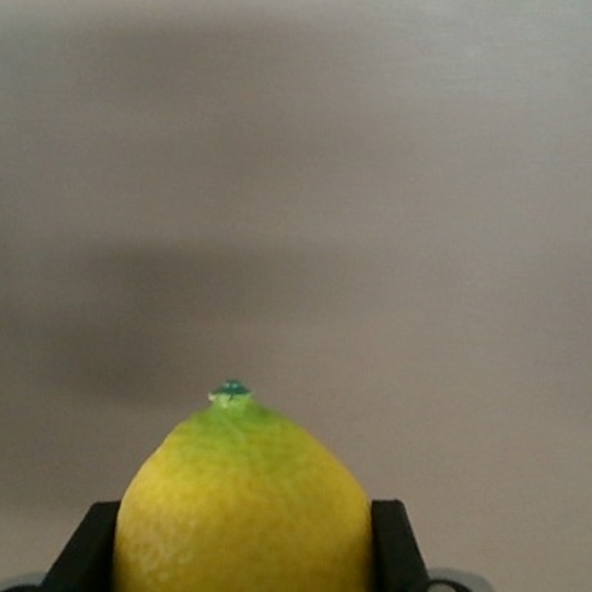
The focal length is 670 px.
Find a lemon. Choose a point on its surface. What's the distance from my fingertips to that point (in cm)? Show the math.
Where the fingertips would meet: at (248, 526), depth ≈ 16.4 cm
Lemon: at (243, 535), depth ≈ 12.5 cm
Forward = object depth − fingertip depth = 12.5 − 16.4 = -3.9 cm
Right of the fingertips ≈ 0.2 cm
Down from the fingertips ≈ -1.2 cm
Distance = √(forward² + right² + down²) = √((-3.9)² + 0.2² + (-1.2)²) = 4.1 cm
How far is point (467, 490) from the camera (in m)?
0.36
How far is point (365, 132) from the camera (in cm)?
29.9
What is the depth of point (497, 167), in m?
0.30
